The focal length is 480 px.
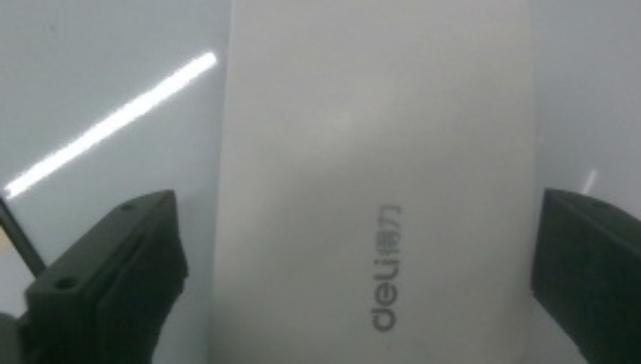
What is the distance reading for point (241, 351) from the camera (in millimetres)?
85

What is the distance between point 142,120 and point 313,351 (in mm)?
63

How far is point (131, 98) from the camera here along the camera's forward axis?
10.7 cm

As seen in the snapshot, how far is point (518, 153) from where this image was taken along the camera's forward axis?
9.4 centimetres

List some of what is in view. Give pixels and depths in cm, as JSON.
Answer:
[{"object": "white eraser", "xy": [373, 197], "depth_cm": 8.9}]

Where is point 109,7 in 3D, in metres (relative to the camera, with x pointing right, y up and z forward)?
(-0.048, 0.039, 0.107)

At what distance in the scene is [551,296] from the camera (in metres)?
0.090

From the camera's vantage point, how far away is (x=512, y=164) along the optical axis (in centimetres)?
9.4

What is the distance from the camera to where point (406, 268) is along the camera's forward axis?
0.291ft

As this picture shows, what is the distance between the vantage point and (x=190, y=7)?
0.360 ft

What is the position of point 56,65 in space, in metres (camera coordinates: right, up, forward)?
(-0.059, 0.026, 0.105)

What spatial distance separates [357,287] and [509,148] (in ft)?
0.132

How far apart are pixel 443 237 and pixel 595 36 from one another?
8.2 cm

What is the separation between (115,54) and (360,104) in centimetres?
5.8

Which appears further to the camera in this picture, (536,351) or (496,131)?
(536,351)

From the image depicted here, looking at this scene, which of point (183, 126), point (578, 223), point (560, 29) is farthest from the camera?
point (560, 29)

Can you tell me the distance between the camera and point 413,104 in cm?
9.2

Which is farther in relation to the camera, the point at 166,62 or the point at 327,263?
the point at 166,62
